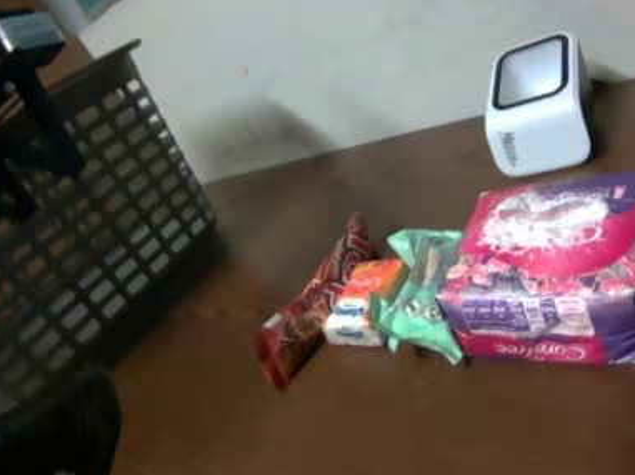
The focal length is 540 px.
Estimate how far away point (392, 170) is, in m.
0.673
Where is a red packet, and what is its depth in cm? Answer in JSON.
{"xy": [287, 339], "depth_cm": 42.3}
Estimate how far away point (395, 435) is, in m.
0.330
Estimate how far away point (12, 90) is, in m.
0.337
